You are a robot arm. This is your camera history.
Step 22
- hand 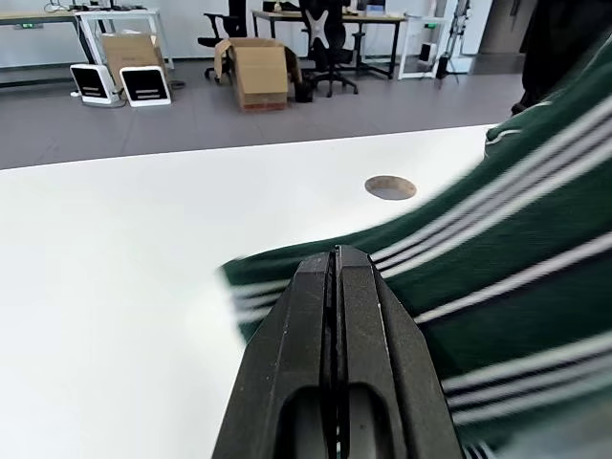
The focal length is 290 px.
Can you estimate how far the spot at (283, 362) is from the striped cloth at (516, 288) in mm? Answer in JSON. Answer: {"answer_mm": 63}
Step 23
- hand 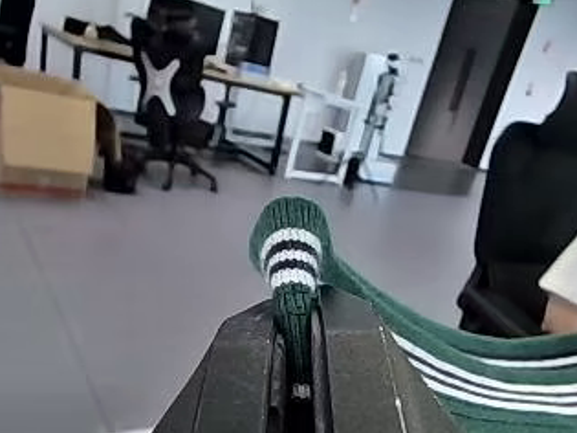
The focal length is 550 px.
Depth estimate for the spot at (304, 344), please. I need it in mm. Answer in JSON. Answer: {"answer_mm": 80}
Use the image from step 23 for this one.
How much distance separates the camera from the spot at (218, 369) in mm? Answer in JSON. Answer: {"answer_mm": 70}
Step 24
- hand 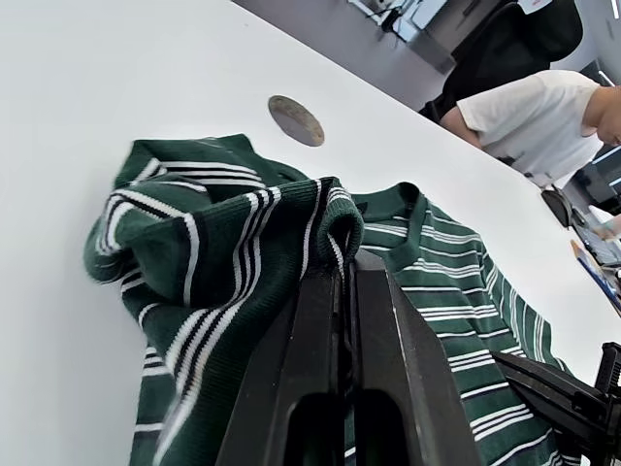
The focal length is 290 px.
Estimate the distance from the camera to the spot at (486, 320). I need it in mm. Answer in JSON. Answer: {"answer_mm": 269}
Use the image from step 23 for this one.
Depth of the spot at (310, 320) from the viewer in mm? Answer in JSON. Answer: {"answer_mm": 82}
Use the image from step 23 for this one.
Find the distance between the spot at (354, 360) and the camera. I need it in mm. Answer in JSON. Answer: {"answer_mm": 70}
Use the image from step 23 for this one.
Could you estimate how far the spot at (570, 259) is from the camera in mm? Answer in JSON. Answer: {"answer_mm": 949}
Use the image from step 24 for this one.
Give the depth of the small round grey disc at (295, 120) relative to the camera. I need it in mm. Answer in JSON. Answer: {"answer_mm": 270}
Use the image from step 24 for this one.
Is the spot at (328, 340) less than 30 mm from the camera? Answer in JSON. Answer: {"answer": false}
